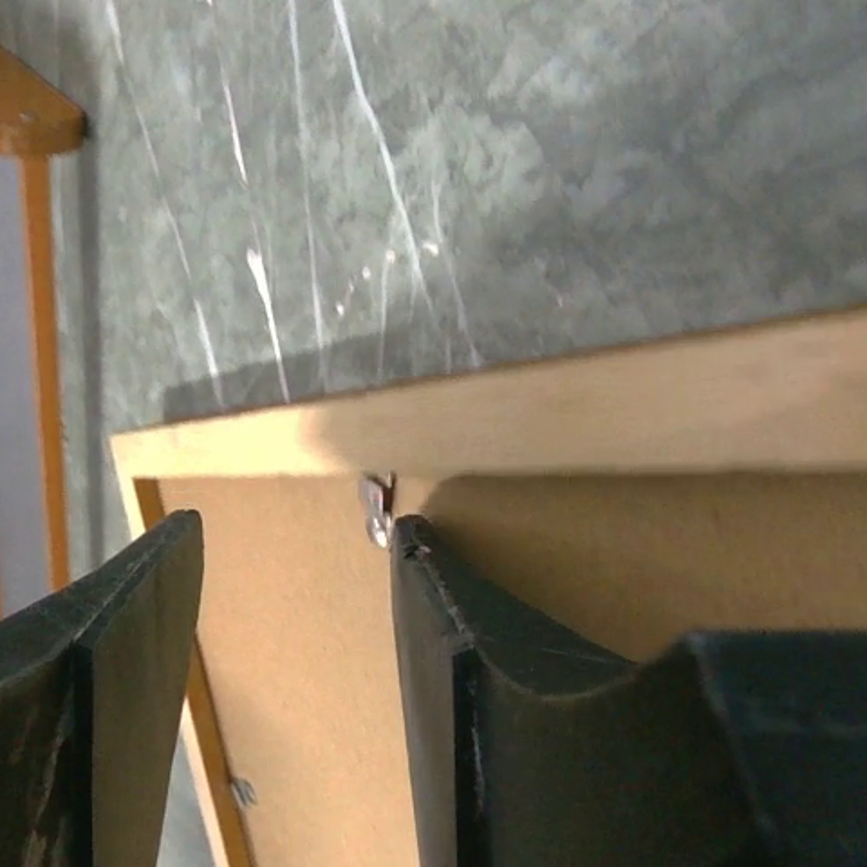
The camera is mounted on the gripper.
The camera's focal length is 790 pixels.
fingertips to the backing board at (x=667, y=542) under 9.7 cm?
Yes.
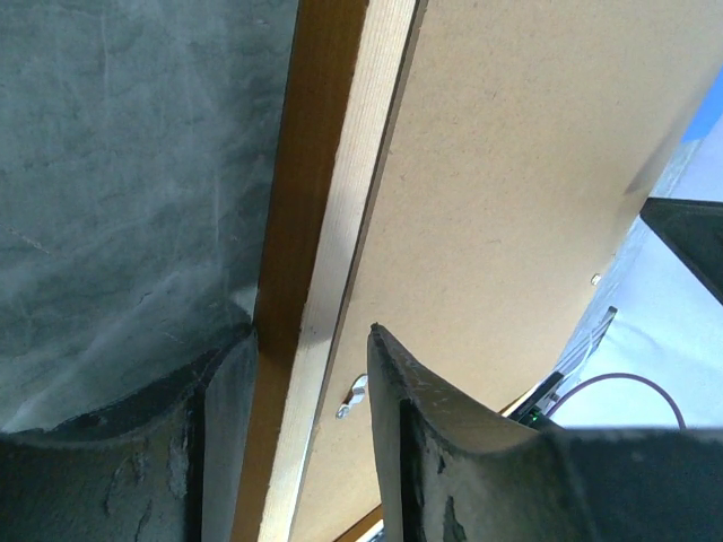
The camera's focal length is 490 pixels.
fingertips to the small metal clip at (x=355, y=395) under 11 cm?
Yes.
